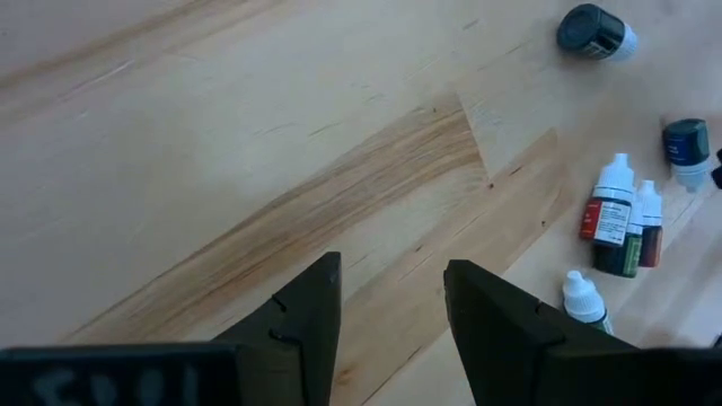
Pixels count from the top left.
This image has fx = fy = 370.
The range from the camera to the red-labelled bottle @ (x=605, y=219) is 18.0 cm.
